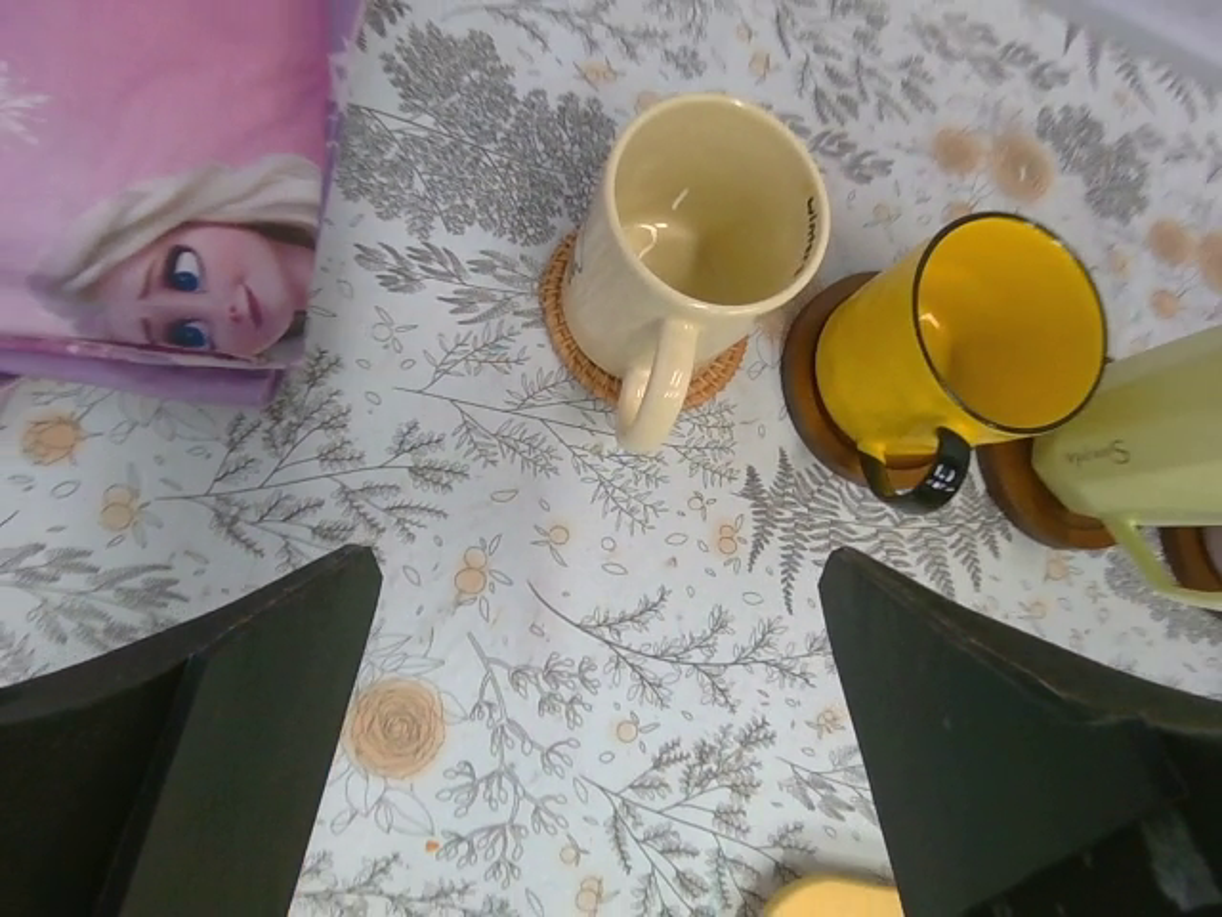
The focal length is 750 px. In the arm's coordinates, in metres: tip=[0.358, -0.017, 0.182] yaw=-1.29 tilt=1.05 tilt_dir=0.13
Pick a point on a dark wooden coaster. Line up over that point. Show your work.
Dark wooden coaster: at (816, 428)
Spot straight below the gripper: (503, 573)
Offset right in the picture ≈ 0.142 m
Offset up in the picture ≈ 0.068 m
Picture right, in the arm's axes = (cos(yaw), sin(yaw)) = (cos(-1.29), sin(-1.29)) = (0.277, -0.961)
Picture up, in the arm's axes = (-sin(yaw), cos(yaw)) = (0.961, 0.277)
Move = offset right × picture right + offset up × picture up = 0.142 × (0.277, -0.961) + 0.068 × (0.961, 0.277) = (0.105, -0.118) m
Goal = tip + move = (0.358, -0.017) + (0.105, -0.118) = (0.463, -0.135) m
Distance to move = √(0.105² + (-0.118)²) = 0.158 m
Lined up to begin with (within 0.02 m)? 0.158 ≥ 0.02, so no
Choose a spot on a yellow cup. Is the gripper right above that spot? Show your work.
Yellow cup: at (974, 344)
Spot straight below the gripper: (503, 573)
Offset right in the picture ≈ 0.216 m
Offset up in the picture ≈ 0.108 m
Picture right, in the arm's axes = (cos(yaw), sin(yaw)) = (cos(-1.29), sin(-1.29)) = (0.277, -0.961)
Picture up, in the arm's axes = (-sin(yaw), cos(yaw)) = (0.961, 0.277)
Move = offset right × picture right + offset up × picture up = 0.216 × (0.277, -0.961) + 0.108 × (0.961, 0.277) = (0.164, -0.178) m
Goal = tip + move = (0.358, -0.017) + (0.164, -0.178) = (0.522, -0.195) m
Distance to move = √(0.164² + (-0.178)²) = 0.242 m
Lined up (within 0.02 m)? 0.242 ≥ 0.02, so no
